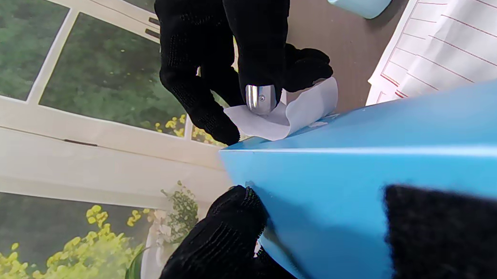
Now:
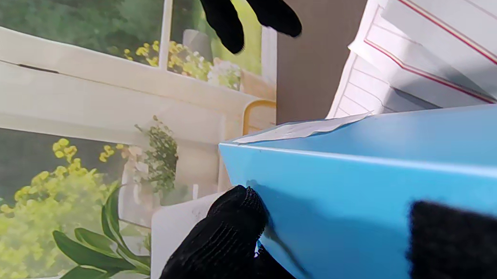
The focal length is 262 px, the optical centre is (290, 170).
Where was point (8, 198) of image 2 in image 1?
[41, 264]
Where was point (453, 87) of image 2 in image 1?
hidden
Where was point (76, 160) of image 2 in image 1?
[106, 225]
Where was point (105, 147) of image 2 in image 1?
[133, 212]
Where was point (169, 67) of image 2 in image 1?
[193, 136]
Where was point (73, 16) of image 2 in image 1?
[114, 97]
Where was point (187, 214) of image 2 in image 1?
hidden
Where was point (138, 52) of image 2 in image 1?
[167, 125]
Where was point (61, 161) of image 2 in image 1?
[93, 227]
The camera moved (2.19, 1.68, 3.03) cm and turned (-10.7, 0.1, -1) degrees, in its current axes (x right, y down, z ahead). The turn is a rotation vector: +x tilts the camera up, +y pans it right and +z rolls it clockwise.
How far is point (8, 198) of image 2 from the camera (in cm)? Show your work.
Match in image 1: (41, 264)
Lens distortion: too large to triangulate
Depth ≈ 29.7 cm
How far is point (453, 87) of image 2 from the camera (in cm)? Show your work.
Match in image 1: hidden, so can't triangulate
Depth ≈ 18.7 cm
